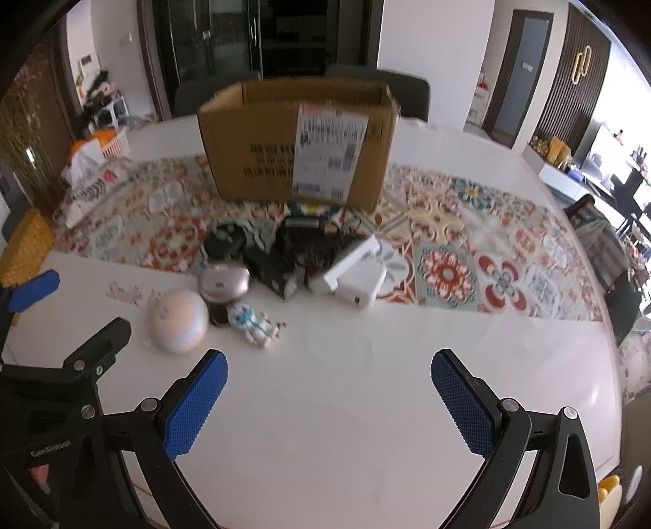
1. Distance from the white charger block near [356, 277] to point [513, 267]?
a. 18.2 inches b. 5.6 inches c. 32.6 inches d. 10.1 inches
d. 10.1 inches
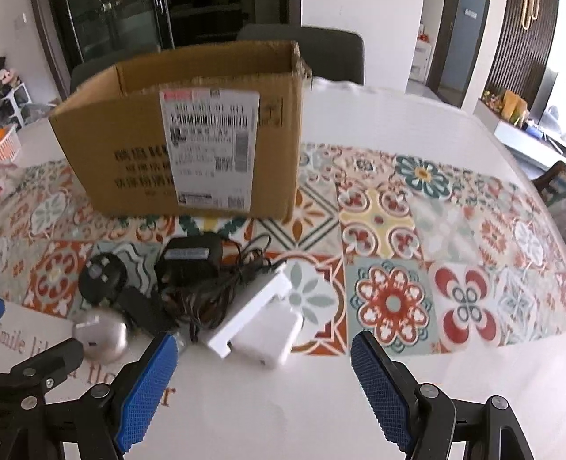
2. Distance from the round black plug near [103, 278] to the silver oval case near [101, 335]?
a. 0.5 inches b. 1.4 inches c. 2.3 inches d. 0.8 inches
c. 2.3 inches
